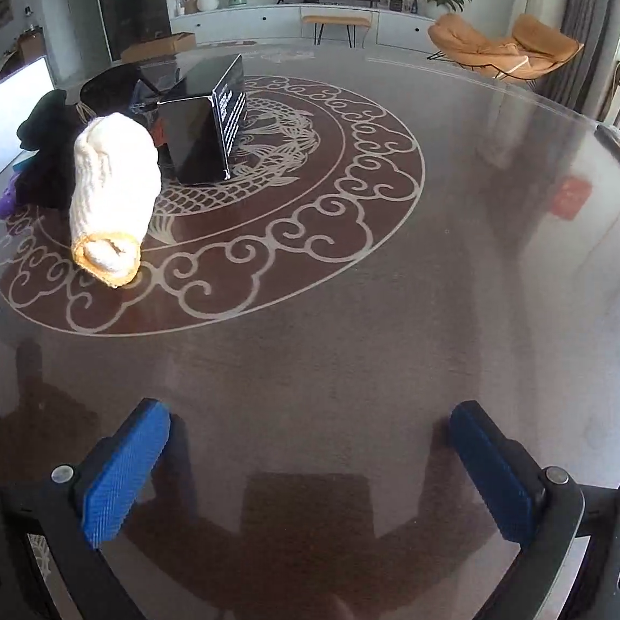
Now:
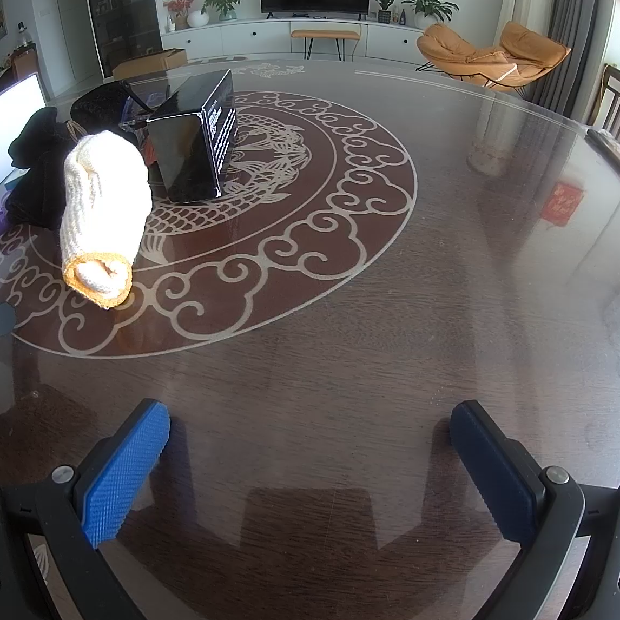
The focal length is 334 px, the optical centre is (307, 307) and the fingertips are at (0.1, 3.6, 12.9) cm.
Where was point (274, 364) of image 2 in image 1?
[279, 344]
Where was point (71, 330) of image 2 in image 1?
[78, 309]
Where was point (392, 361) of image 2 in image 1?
[393, 342]
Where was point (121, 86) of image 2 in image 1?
[131, 69]
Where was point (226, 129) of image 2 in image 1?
[236, 113]
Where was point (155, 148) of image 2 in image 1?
[165, 130]
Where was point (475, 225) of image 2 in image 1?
[482, 215]
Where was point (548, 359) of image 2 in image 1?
[551, 352]
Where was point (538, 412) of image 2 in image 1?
[538, 406]
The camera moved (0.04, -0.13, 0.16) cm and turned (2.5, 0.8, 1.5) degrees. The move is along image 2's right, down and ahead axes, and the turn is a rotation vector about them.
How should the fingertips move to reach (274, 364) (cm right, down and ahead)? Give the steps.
In image 1: (279, 344)
Lens distortion: small
With the camera's turn undone = (279, 344) rotated by (-2.5, -0.8, -1.5) degrees = (275, 360)
Disparity in y = 360 - 364 = -4 px, too small to triangulate
Estimated depth: about 12.6 cm
Right of the camera = (x - centre x) * depth / focal length = (274 - 307) * 12.6 / 334 = -1.2 cm
Down from the camera = (y - centre y) * depth / focal length = (364 - 307) * 12.6 / 334 = 2.2 cm
Offset = (right, down, depth) - fingertips = (-1.2, 2.2, 12.6) - (0.1, 3.6, 12.9) = (-1.3, -1.4, -0.3) cm
Between the fingers? maybe
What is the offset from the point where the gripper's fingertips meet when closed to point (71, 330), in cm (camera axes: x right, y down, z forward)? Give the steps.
In image 1: (78, 309)
Lens distortion: too large to triangulate
Estimated depth: about 13.3 cm
Right of the camera: about -11.6 cm
Down from the camera: about 1.1 cm
Offset = (right, down, depth) - fingertips = (-11.6, 1.1, 13.3) - (0.1, 3.6, 12.9) = (-11.7, -2.5, 0.4) cm
Between the fingers? no
